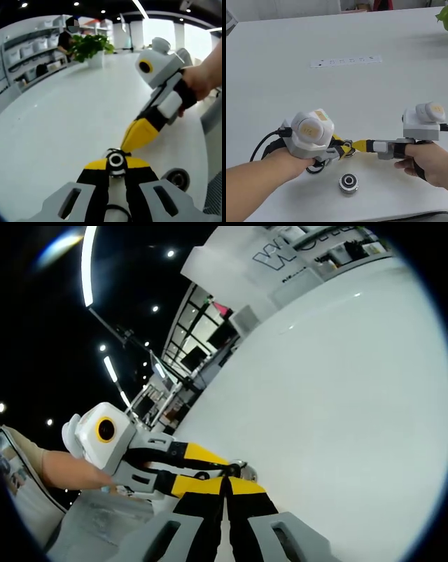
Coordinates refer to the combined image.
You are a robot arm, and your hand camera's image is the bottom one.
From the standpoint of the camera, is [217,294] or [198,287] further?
[198,287]

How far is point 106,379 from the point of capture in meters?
2.67

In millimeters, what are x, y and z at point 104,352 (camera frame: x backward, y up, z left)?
(-2003, 1003, 2341)

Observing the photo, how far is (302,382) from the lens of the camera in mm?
178

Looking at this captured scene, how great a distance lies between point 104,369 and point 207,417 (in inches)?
131.96

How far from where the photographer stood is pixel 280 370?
9.89 inches

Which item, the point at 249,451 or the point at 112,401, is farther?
the point at 112,401

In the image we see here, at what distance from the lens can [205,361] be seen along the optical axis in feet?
8.21

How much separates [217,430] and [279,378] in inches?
5.92

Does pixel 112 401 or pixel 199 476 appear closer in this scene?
pixel 199 476

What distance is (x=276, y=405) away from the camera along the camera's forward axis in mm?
194

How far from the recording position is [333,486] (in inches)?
2.76

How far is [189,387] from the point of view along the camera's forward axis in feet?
2.73

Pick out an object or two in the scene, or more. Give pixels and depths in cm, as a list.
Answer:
- held wheel (244, 470): 13.5 cm

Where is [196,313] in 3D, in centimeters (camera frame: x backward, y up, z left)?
(-294.1, 210.9, 68.2)

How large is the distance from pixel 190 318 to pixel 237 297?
1.75 metres

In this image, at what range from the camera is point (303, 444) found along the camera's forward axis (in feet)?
0.38

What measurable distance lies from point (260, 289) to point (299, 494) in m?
2.28
